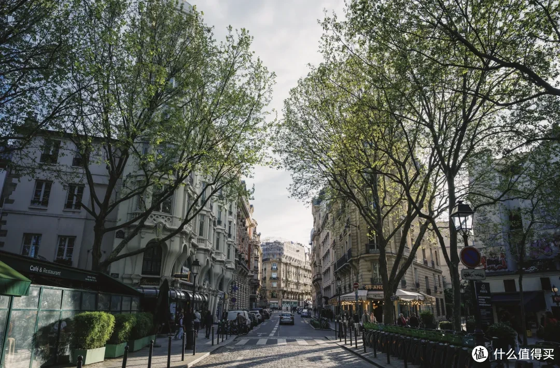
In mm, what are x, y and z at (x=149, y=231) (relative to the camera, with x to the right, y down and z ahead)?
(-9311, 3411, 25281)

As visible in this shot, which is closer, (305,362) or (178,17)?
(305,362)

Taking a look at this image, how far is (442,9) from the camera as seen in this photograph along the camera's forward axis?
1030 centimetres

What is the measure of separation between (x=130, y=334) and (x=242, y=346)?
19.1 feet

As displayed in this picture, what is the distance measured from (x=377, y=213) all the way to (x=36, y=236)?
74.1ft

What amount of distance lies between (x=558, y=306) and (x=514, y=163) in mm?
12344

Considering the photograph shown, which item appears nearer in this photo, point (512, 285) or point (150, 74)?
point (150, 74)

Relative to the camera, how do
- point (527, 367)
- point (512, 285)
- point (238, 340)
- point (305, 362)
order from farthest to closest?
1. point (512, 285)
2. point (238, 340)
3. point (305, 362)
4. point (527, 367)

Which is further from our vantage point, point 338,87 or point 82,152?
point 338,87

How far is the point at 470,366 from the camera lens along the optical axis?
8180 mm

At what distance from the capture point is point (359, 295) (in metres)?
28.3

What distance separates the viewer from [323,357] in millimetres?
13609

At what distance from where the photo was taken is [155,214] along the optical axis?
25156mm

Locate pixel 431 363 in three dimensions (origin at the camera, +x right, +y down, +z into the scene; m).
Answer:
(4.25, 5.04, 9.99)

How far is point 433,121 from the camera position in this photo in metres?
15.3

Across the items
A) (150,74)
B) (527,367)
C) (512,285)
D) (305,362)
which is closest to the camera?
(527,367)

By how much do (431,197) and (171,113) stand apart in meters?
12.6

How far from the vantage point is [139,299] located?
17578 mm

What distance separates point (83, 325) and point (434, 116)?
1504cm

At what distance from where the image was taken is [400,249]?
57.8 feet

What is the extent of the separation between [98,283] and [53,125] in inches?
248

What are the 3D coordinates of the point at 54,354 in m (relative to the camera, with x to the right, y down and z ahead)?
(-6.44, 4.88, 10.16)

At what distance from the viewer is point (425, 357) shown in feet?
34.3
